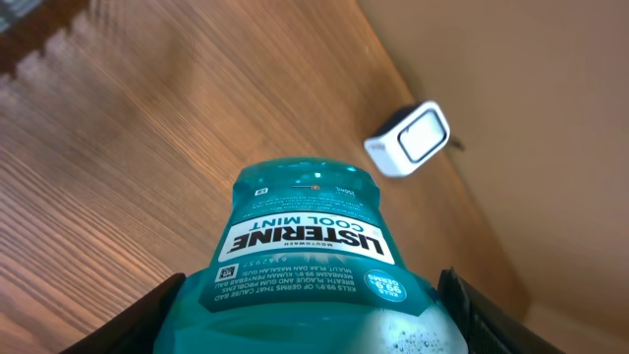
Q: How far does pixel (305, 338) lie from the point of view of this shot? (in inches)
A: About 2.5 inches from the camera.
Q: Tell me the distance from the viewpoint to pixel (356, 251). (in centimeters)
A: The depth is 8.2 centimeters.
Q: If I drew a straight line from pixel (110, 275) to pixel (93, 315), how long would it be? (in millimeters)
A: Roughly 51 millimeters in a straight line.
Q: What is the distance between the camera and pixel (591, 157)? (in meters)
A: Its depth is about 0.492 meters.
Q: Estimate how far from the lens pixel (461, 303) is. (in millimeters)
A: About 78 millimeters.
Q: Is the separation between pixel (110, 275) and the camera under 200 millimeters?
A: no
